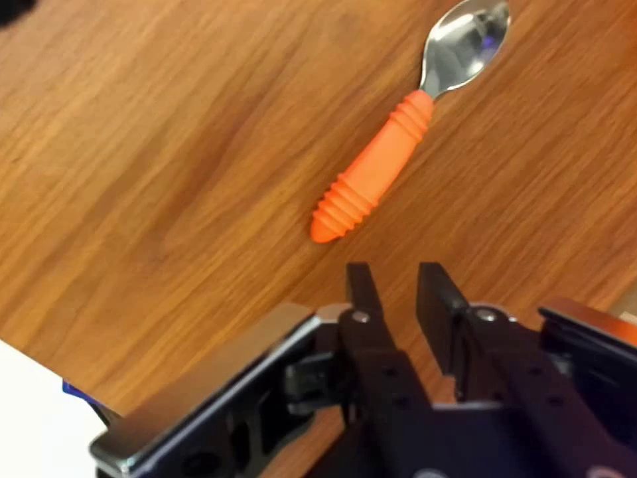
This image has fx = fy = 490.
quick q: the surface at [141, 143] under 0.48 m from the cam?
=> yes
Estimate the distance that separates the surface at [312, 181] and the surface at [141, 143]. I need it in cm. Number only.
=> 7.8
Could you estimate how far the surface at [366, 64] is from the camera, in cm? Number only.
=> 21.9
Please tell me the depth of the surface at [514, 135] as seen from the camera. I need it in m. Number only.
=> 0.243
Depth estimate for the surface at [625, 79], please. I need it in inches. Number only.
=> 9.7
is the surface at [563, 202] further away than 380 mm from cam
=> no
